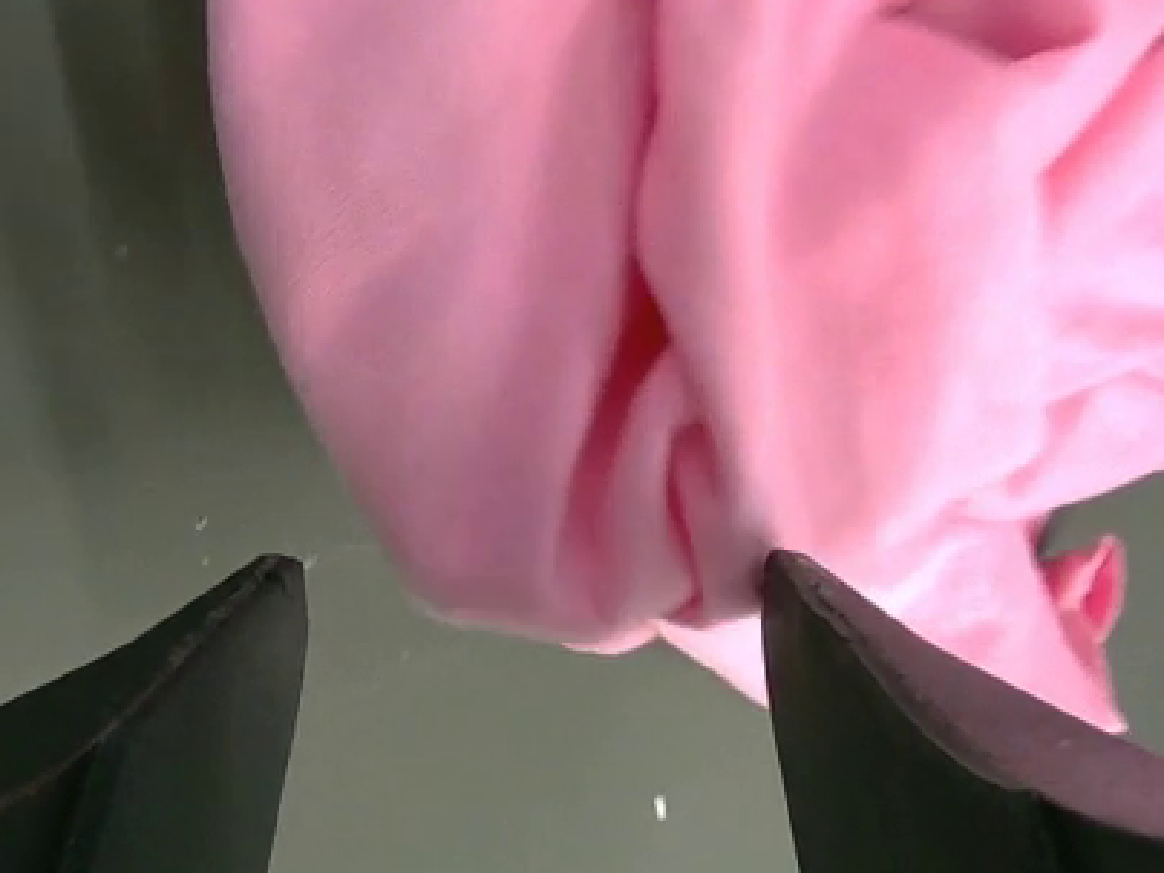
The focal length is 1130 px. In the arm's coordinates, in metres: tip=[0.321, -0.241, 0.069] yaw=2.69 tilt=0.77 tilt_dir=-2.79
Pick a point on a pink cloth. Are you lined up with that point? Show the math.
Pink cloth: pixel (759, 145)
Spot straight below the gripper: (505, 565)
Gap right in the image: about 0.044 m
Gap up in the image: about 0.053 m
Image right, in the arm's axes = (cos(yaw), sin(yaw)) = (cos(2.69), sin(2.69)) = (-0.900, 0.436)
Image up, in the arm's axes = (-sin(yaw), cos(yaw)) = (-0.436, -0.900)
Move = gap right * image right + gap up * image up = 0.044 * (-0.900, 0.436) + 0.053 * (-0.436, -0.900) = (-0.063, -0.029) m
Goal = tip + move = (0.321, -0.241) + (-0.063, -0.029) = (0.258, -0.270) m
Length of the move = sqrt((-0.063)^2 + (-0.029)^2) = 0.069 m
Lined up (within 0.02 m)? 0.069 >= 0.02, so no
